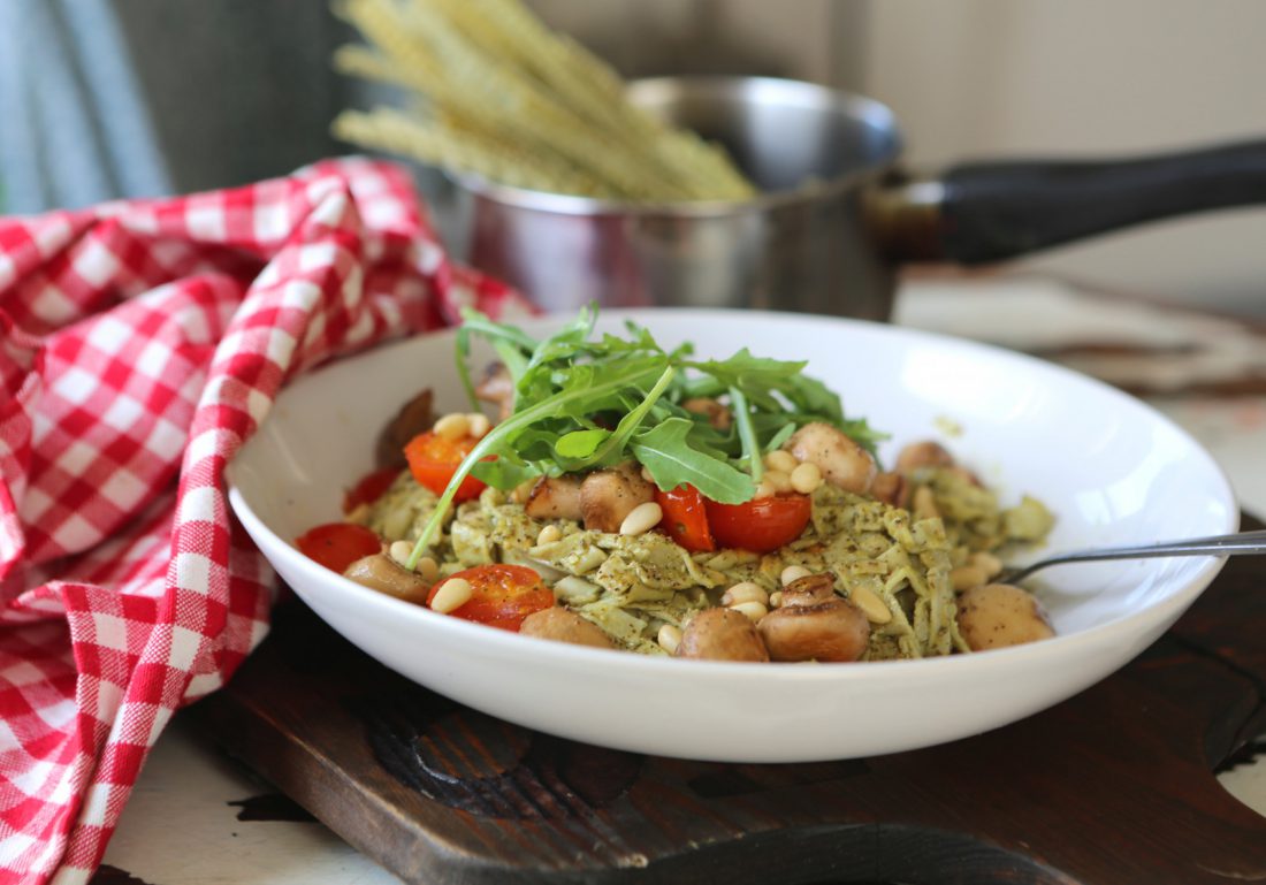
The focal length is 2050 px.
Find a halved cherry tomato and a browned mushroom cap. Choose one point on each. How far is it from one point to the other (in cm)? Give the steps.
Halved cherry tomato: at (501, 595), depth ≈ 48.5 cm
Browned mushroom cap: at (814, 624), depth ≈ 45.4 cm
Gap across the image ≈ 7.2 cm
Depth gap = 48.5 − 45.4 = 3.1 cm
Distance = √(gap across the image² + depth gap²) = √(7.2² + 3.1²) = 7.8 cm
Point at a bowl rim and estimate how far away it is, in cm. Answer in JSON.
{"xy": [772, 672], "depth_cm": 42.1}
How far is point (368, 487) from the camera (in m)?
0.567
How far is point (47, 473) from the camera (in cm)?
52.8
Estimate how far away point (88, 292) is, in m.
0.575
